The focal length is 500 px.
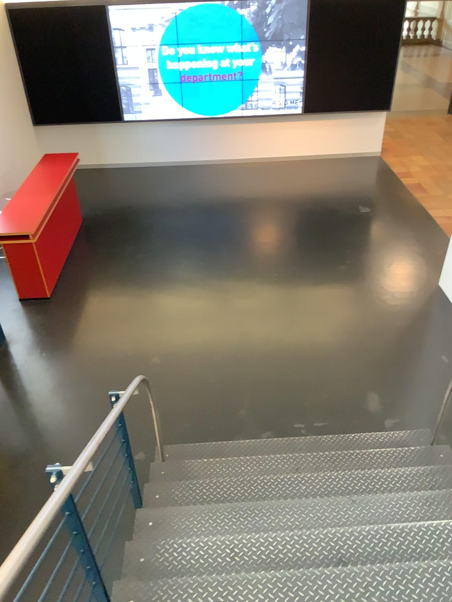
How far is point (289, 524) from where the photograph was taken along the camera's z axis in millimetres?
2715

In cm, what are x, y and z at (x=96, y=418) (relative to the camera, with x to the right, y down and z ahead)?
(-110, 106, 430)

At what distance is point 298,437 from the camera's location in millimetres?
3979

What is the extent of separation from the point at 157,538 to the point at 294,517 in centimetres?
75

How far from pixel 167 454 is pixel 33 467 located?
1.07 meters

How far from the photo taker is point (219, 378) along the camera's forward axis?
472 cm

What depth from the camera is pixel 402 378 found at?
4645 millimetres

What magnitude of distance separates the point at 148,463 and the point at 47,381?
1.63 metres

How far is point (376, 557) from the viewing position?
238cm

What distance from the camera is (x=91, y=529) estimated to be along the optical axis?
7.88 ft

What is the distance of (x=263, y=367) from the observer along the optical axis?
15.9ft

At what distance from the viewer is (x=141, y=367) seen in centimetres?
488

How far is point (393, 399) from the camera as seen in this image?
442cm

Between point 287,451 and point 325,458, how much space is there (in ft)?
0.98

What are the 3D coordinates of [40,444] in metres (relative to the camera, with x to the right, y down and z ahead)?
(-1.52, 1.23, 4.13)

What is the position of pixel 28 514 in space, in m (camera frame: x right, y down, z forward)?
(-1.38, 1.55, 3.54)

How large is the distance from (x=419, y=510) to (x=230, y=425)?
69.9 inches
